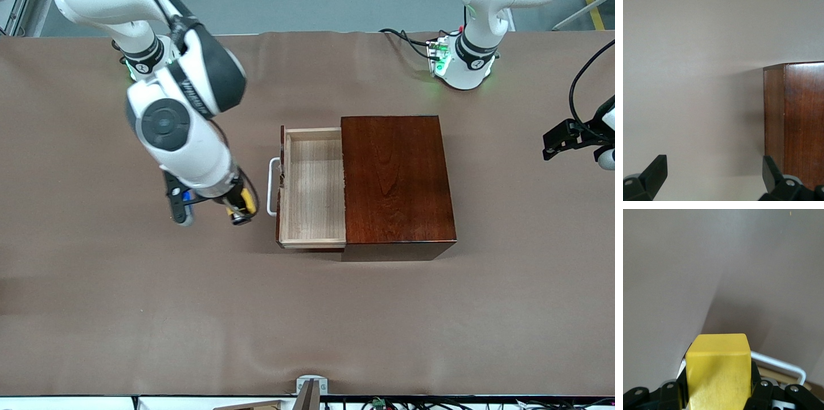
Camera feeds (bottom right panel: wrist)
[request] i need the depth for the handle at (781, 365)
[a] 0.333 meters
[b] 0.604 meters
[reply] a
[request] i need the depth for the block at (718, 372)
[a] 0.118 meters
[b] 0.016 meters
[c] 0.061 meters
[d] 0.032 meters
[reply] a
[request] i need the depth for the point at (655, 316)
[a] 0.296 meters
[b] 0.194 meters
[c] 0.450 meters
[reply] c
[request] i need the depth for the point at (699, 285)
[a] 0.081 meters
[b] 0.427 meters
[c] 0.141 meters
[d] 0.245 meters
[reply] b
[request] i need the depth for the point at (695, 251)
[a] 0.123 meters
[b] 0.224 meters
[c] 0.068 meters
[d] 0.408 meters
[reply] d
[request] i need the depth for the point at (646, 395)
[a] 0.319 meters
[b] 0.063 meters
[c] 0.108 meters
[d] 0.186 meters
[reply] c
